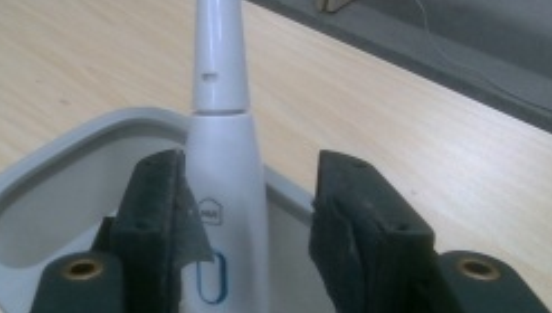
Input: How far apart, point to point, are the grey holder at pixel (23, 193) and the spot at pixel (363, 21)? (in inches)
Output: 70
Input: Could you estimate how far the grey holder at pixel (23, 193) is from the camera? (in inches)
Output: 5
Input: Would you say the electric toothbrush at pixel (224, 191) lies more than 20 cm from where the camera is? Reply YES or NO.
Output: NO
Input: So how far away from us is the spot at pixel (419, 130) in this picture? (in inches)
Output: 13
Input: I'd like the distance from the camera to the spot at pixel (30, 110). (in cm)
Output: 31
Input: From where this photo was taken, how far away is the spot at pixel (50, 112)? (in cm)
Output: 31
